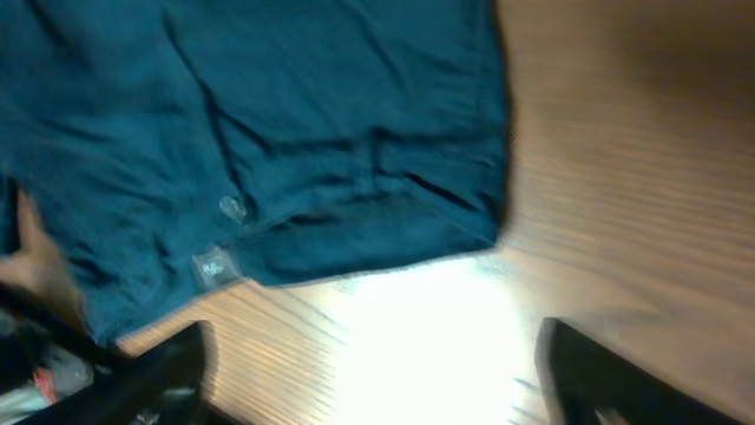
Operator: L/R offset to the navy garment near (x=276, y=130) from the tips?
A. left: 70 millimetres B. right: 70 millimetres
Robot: A
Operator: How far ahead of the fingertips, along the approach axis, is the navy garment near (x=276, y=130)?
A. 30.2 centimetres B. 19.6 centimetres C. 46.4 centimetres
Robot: B
